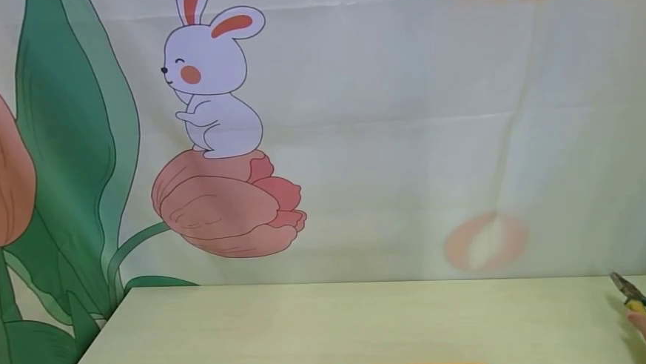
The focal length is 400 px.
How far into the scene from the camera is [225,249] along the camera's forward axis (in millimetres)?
676

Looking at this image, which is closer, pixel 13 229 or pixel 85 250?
pixel 13 229

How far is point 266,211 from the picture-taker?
0.623 meters

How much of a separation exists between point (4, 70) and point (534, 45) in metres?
0.659

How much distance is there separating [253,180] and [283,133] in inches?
3.79

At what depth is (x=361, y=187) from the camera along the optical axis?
594 millimetres

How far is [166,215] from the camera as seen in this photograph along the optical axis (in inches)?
24.99

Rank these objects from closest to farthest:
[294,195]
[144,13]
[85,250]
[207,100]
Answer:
[144,13]
[207,100]
[294,195]
[85,250]

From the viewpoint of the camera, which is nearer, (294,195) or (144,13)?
(144,13)

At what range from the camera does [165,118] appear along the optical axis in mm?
538

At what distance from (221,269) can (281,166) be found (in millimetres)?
270

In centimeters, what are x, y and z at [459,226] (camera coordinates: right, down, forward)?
(22.3, 8.1, 63.3)

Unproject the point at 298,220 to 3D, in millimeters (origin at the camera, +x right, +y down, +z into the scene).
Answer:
(-40, 70, 633)

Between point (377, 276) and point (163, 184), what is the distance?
1.298ft

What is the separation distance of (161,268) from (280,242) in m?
0.235

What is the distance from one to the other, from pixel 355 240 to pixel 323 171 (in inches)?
6.10

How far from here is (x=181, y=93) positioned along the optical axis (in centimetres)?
52.0

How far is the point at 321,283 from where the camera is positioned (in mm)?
729

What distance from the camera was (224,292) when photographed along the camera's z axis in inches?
28.54

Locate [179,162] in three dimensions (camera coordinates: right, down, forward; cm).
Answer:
(-20.5, -3.0, 58.1)

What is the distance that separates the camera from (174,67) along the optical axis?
1.661ft

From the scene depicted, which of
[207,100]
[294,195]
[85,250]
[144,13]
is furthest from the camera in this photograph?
[85,250]
